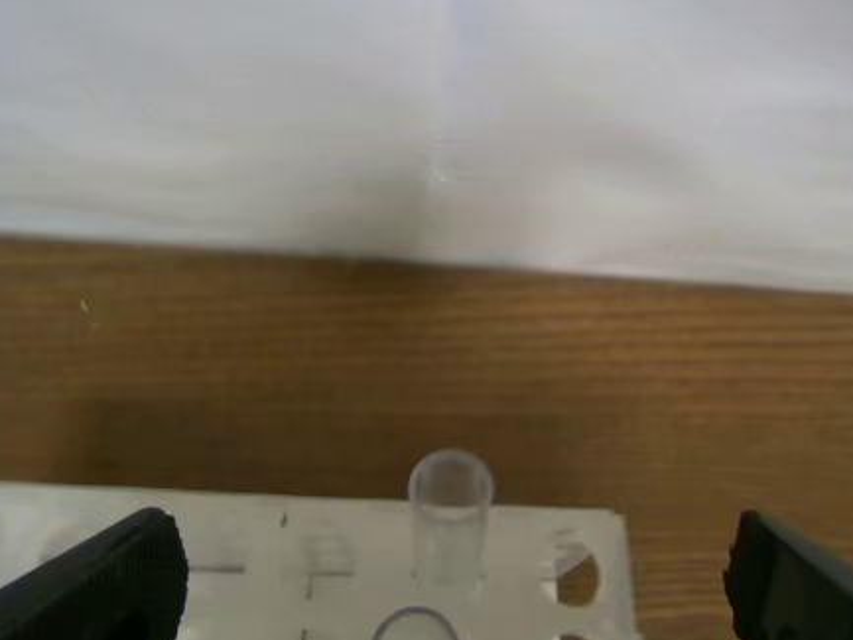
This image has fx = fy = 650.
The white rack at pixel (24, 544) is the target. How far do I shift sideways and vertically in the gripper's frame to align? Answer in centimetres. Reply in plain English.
Aligning the claw with the white rack at pixel (24, 544) in the gripper frame takes 10.3cm left and 3.8cm down.

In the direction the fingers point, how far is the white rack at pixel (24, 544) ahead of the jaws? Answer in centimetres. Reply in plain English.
The white rack at pixel (24, 544) lies ahead of the gripper tips, along the gripper axis, by 3.7cm.

